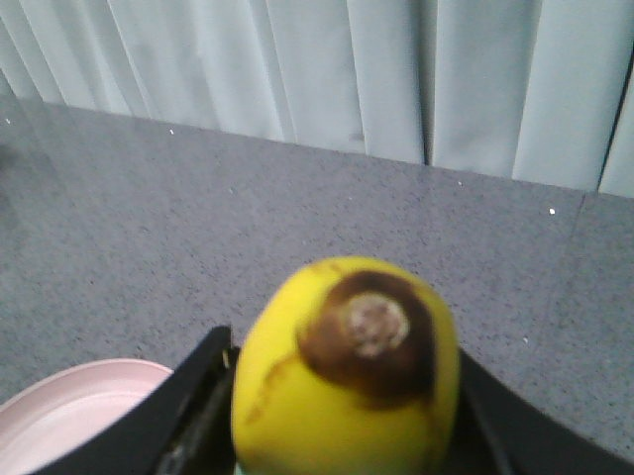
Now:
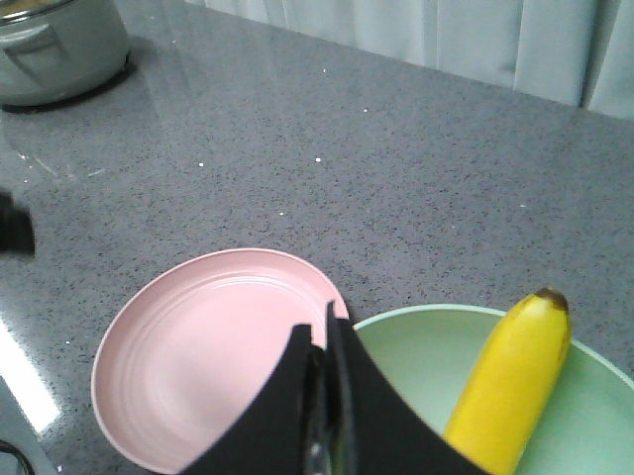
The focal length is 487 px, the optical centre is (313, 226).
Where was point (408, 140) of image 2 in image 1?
[273, 215]
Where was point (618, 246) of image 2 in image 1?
[470, 293]
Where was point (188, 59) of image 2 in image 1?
[46, 159]
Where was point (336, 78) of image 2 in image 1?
[201, 162]
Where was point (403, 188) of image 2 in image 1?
[270, 265]
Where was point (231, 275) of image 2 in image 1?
[81, 395]
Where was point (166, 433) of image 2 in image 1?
out of view
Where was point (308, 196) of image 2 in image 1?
[172, 288]
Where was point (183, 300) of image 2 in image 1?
[24, 435]
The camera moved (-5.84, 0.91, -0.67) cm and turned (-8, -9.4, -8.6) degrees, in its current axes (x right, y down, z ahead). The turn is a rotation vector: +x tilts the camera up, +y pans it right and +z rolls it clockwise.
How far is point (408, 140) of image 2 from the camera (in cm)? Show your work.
Same point in image 1: (273, 215)
Lens distortion: small
With the camera's turn undone = (273, 215) rotated by (8, 9.4, 8.6) degrees = (360, 146)
Shift in x = 360 - 408 = -48 px
Pixels from centre = 360 - 313 = 47 px
Depth = (focal length * move right - pixels from centre * move ahead) / shift = (487 * (-5.84) - 47 * (-0.67)) / (-48) = (-2844.08 - (-31.49)) / (-48) = -2812.59 / (-48) = 58.6 cm
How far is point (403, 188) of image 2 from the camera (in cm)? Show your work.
Same point in image 1: (270, 265)
Lens distortion: small
With the camera's turn undone = (270, 265) rotated by (8, 9.4, 8.6) degrees = (350, 196)
Shift in x = 350 - 403 = -53 px
Pixels from centre = 350 - 313 = 37 px
Depth = (focal length * move right - pixels from centre * move ahead) / shift = (487 * (-5.84) - 37 * (-0.67)) / (-53) = (-2844.08 - (-24.79)) / (-53) = -2819.29 / (-53) = 53.2 cm
